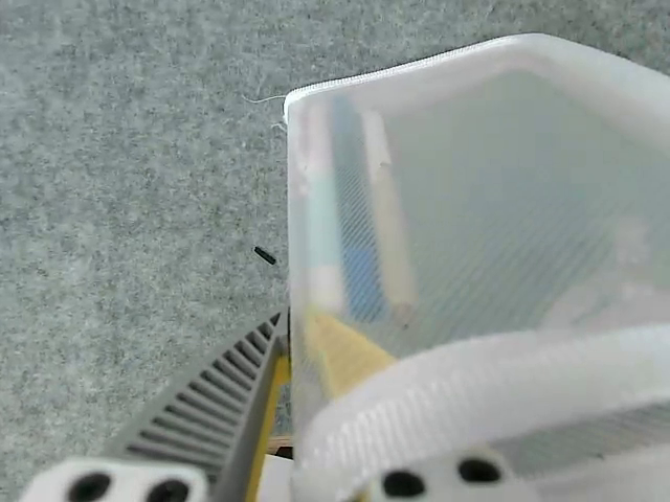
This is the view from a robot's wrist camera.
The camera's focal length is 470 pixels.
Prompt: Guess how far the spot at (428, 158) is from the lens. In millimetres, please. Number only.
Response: 201

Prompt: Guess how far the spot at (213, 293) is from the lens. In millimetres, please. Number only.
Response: 250

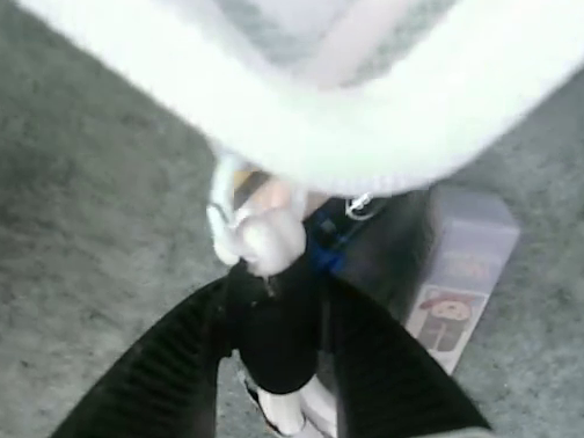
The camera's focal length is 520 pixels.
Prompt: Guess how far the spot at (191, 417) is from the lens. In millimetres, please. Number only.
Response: 87

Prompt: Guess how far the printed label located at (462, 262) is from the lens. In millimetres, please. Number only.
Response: 123

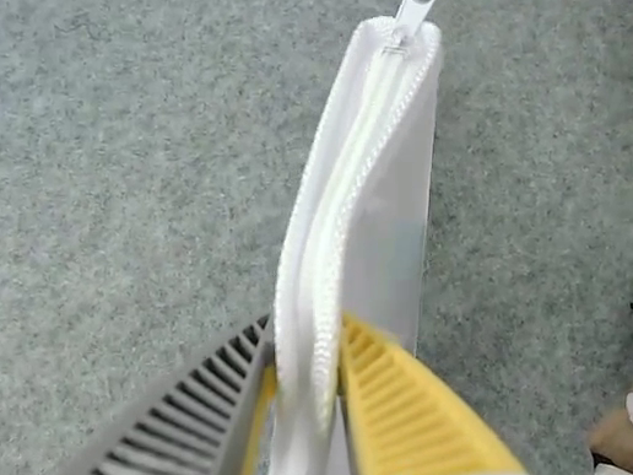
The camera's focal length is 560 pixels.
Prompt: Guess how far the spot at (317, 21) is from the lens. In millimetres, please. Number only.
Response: 432

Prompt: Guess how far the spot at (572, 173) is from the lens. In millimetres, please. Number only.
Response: 384

